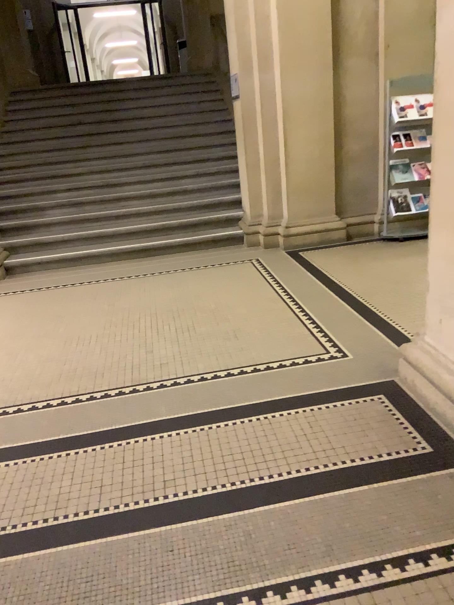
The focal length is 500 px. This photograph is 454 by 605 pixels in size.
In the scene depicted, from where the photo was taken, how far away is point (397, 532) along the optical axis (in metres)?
1.74

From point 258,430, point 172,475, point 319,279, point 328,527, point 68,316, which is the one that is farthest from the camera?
point 319,279

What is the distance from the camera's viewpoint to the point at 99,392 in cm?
289

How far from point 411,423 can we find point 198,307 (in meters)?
2.10

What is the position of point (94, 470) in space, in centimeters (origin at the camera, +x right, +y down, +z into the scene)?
(-58, 77, 222)

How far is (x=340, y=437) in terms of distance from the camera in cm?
227

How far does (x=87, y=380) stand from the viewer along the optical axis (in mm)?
3043

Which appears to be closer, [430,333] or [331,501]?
[331,501]

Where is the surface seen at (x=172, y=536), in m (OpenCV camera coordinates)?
(-0.19, 0.87, 1.82)

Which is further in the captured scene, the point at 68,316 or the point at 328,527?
the point at 68,316

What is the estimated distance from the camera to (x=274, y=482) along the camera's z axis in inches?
80.1

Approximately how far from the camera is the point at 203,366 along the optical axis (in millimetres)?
3070

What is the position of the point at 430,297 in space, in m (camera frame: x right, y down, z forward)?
(0.97, 0.01, 2.39)

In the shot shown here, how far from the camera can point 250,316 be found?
374cm

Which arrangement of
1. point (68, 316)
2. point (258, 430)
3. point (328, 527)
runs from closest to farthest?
1. point (328, 527)
2. point (258, 430)
3. point (68, 316)

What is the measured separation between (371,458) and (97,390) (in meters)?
1.59

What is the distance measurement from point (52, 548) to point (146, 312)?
2369 millimetres

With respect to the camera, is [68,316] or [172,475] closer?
[172,475]

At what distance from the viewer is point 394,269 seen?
4.50 metres

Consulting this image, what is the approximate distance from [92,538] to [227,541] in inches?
19.7

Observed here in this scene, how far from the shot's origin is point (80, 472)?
2215mm

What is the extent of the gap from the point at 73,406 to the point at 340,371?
150 cm

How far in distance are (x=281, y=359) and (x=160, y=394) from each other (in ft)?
2.50
